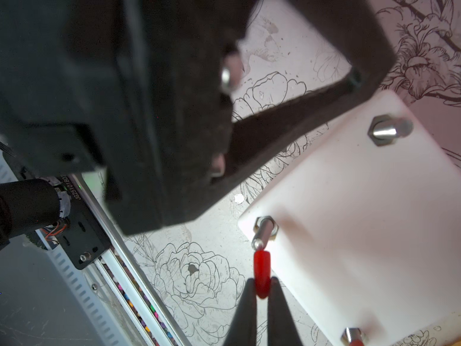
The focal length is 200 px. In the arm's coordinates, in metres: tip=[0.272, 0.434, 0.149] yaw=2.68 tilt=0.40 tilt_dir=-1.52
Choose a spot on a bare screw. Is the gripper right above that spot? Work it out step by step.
Bare screw: pixel (263, 230)
Spot straight below the gripper: (271, 260)
Gap right in the picture ≈ -0.002 m
Gap up in the picture ≈ 0.021 m
Picture right, in the arm's axes = (cos(yaw), sin(yaw)) = (cos(2.68), sin(2.68)) = (-0.895, 0.445)
Picture up, in the arm's axes = (-sin(yaw), cos(yaw)) = (-0.445, -0.895)
Move = gap right * picture right + gap up * picture up = -0.002 * (-0.895, 0.445) + 0.021 * (-0.445, -0.895) = (-0.008, -0.020) m
Target = tip + move = (0.272, 0.434) + (-0.008, -0.020) = (0.264, 0.414) m
Distance to move = sqrt((-0.008)^2 + (-0.020)^2) = 0.022 m
Lined up (within 0.02 m)? 0.022 >= 0.02, so no
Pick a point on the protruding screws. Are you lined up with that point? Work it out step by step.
Protruding screws: pixel (389, 128)
Spot straight below the gripper: (271, 260)
Gap right in the picture ≈ 0.056 m
Gap up in the picture ≈ 0.071 m
Picture right, in the arm's axes = (cos(yaw), sin(yaw)) = (cos(2.68), sin(2.68)) = (-0.895, 0.445)
Picture up, in the arm's axes = (-sin(yaw), cos(yaw)) = (-0.445, -0.895)
Move = gap right * picture right + gap up * picture up = 0.056 * (-0.895, 0.445) + 0.071 * (-0.445, -0.895) = (-0.082, -0.039) m
Target = tip + move = (0.272, 0.434) + (-0.082, -0.039) = (0.190, 0.395) m
Distance to move = sqrt((-0.082)^2 + (-0.039)^2) = 0.091 m
Lined up (within 0.02 m)? 0.091 >= 0.02, so no
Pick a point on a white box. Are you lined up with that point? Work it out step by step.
White box: pixel (383, 217)
Spot straight below the gripper: (271, 260)
Gap right in the picture ≈ 0.059 m
Gap up in the picture ≈ 0.029 m
Picture right, in the arm's axes = (cos(yaw), sin(yaw)) = (cos(2.68), sin(2.68)) = (-0.895, 0.445)
Picture up, in the arm's axes = (-sin(yaw), cos(yaw)) = (-0.445, -0.895)
Move = gap right * picture right + gap up * picture up = 0.059 * (-0.895, 0.445) + 0.029 * (-0.445, -0.895) = (-0.066, 0.000) m
Target = tip + move = (0.272, 0.434) + (-0.066, 0.000) = (0.206, 0.434) m
Distance to move = sqrt((-0.066)^2 + 0.000^2) = 0.066 m
Lined up (within 0.02 m)? 0.066 >= 0.02, so no
